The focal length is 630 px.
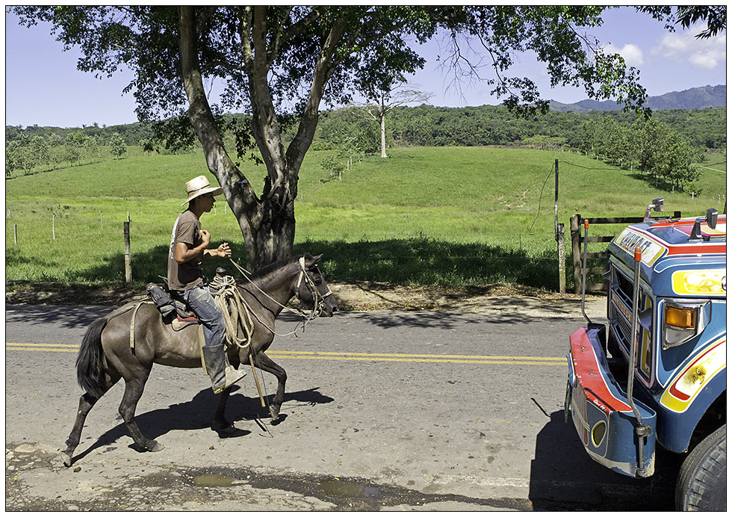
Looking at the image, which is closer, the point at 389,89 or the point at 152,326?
the point at 152,326

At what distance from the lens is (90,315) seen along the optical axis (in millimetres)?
11492

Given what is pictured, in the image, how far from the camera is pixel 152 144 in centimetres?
1881

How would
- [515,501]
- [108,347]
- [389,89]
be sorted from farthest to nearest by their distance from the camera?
1. [389,89]
2. [108,347]
3. [515,501]

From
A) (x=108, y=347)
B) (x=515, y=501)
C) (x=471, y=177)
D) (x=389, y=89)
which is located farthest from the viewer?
(x=471, y=177)

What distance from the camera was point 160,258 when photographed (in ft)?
65.8

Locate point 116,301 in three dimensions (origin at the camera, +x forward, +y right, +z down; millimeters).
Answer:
(13023, -5184, 894)

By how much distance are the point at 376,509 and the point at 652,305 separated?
7.86ft

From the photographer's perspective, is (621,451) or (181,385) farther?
(181,385)

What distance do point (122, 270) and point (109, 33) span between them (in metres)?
6.17

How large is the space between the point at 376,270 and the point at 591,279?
5349mm

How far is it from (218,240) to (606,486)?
23.5 metres

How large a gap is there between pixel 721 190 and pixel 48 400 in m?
71.7

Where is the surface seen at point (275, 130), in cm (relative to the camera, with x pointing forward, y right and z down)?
(1352, -196, -277)

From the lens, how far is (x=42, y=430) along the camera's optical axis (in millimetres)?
6125

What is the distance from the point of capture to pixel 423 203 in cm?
5428

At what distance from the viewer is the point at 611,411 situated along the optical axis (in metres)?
3.82

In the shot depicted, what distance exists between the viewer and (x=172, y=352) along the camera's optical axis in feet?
18.9

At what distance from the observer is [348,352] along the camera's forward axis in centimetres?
878

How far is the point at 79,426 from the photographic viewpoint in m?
5.54

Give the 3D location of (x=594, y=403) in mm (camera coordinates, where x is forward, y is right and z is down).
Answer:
(4008, 1466, 930)

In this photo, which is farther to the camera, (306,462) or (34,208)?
(34,208)

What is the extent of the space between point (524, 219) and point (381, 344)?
2845 cm
